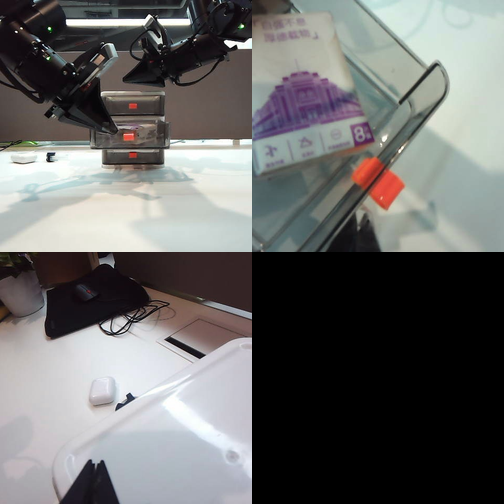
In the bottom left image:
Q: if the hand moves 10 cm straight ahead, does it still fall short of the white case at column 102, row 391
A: yes
